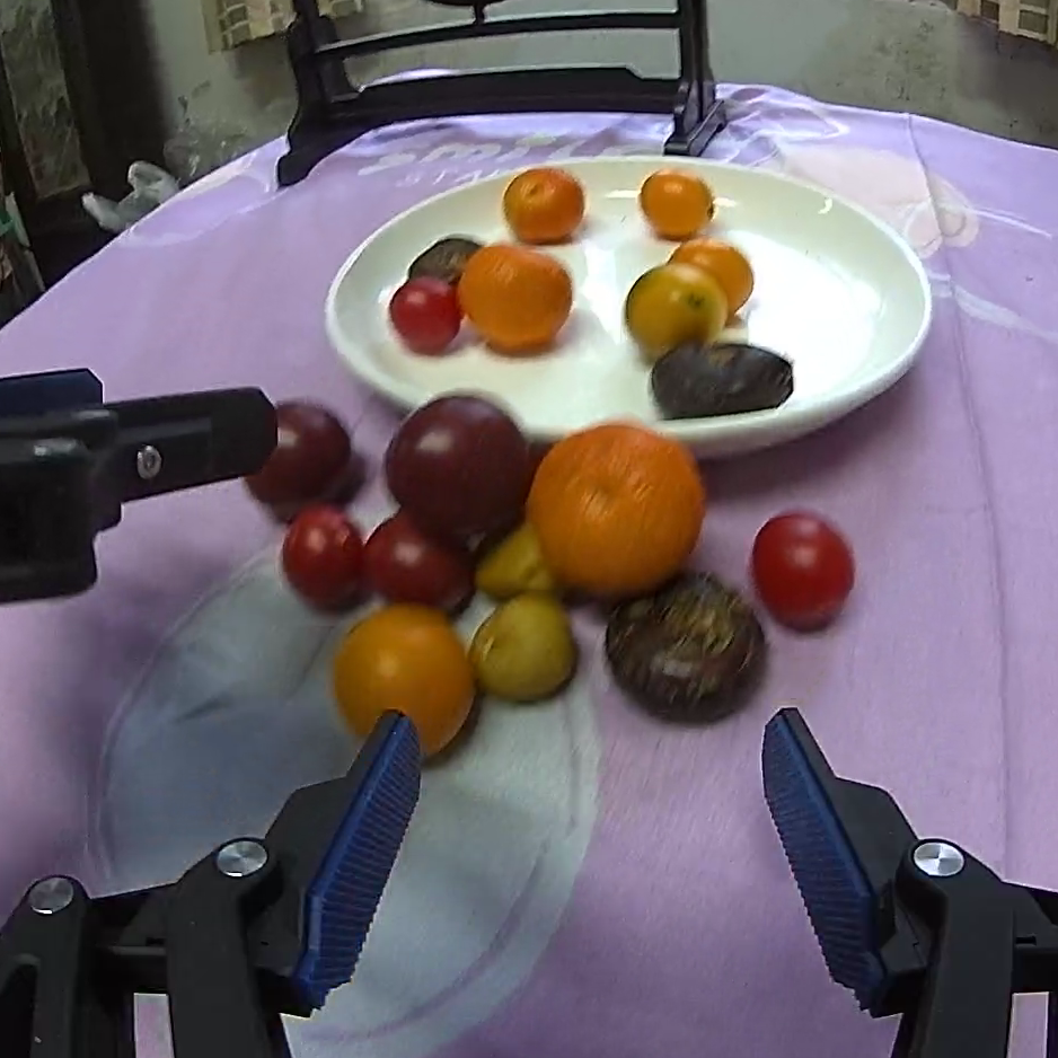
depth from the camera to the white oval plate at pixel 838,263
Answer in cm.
It's about 30.3 centimeters away.
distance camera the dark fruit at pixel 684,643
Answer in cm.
I'd estimate 16.5 centimeters.
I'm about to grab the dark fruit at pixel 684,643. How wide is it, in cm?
Around 3.8 centimeters, I'd say.
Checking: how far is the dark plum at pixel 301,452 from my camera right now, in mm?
I'd say 211 millimeters.
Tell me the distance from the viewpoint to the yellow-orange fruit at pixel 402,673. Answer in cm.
About 15.4 centimeters.
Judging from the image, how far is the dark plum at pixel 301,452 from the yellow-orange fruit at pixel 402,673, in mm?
97 millimeters or so.
